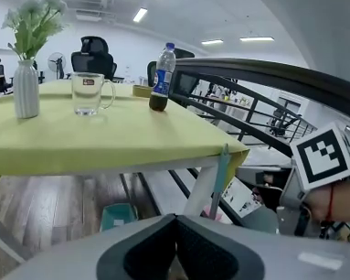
How far is the surface at x=143, y=68 from me, looking through this camera? -> The surface at x=143, y=68 is at a depth of 5.27 m.
depth from camera for the handle at x=218, y=178 -> Relative to the camera, the handle at x=218, y=178 sits at a depth of 0.33 m.
the surface at x=281, y=39 vs the surface at x=256, y=153, which is further away -> Comparing how far the surface at x=281, y=39 and the surface at x=256, y=153 are from the camera, the farther is the surface at x=281, y=39.
I'm trying to figure out if the surface at x=208, y=195 or the surface at x=80, y=162 is closer to the camera. Which? -> Of the surface at x=208, y=195 and the surface at x=80, y=162, nearest the camera position is the surface at x=80, y=162.
Which one's nearer, the surface at x=87, y=180 or the surface at x=133, y=82? -> Of the surface at x=133, y=82 and the surface at x=87, y=180, the one nearer the lens is the surface at x=87, y=180.
